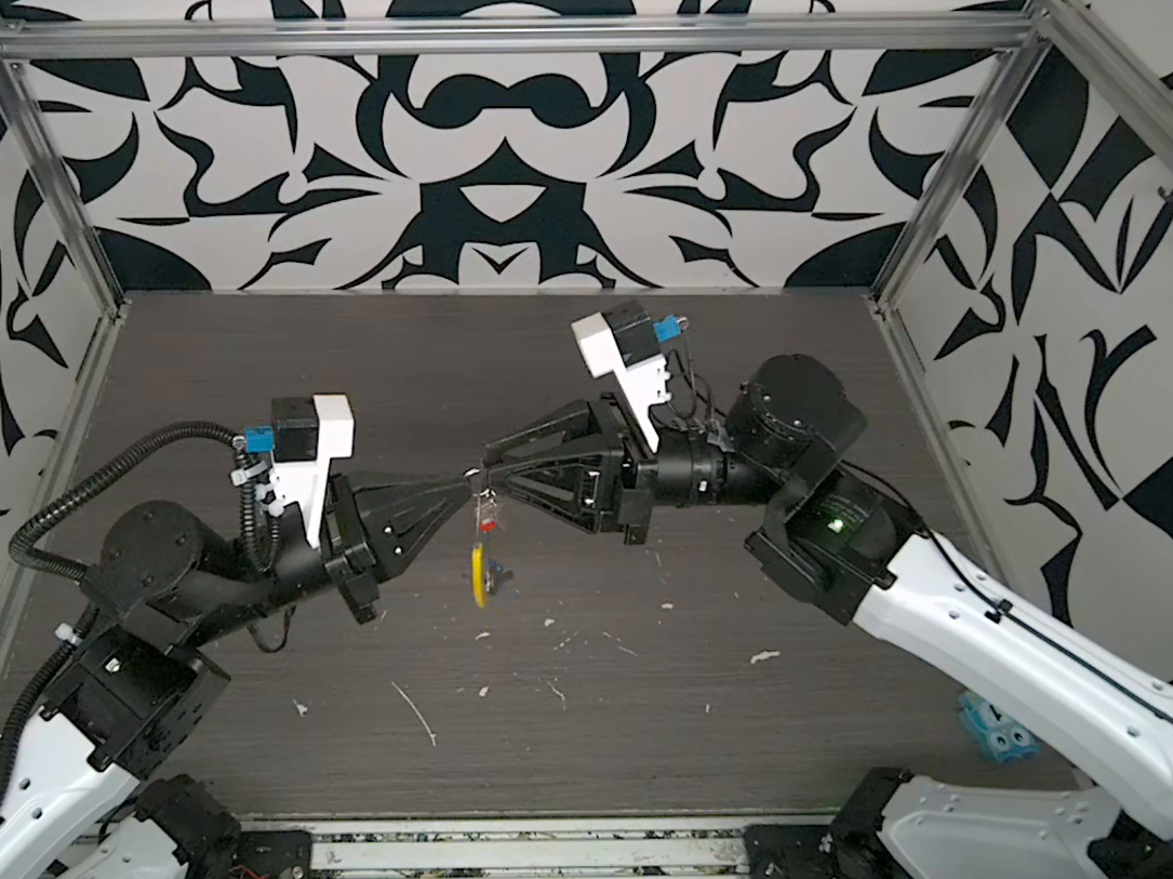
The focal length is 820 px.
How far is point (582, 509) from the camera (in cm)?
53.2
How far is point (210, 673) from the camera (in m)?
0.504
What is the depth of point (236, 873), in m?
0.747
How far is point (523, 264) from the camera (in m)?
1.239
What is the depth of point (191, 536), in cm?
45.7
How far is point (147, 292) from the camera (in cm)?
126.4
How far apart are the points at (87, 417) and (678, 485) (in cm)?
88.2
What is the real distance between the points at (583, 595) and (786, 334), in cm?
55.9
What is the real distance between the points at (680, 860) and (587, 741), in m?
0.132
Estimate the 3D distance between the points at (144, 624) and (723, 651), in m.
0.650
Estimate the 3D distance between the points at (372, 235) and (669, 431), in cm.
74.4
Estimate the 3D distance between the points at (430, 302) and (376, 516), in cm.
75.3
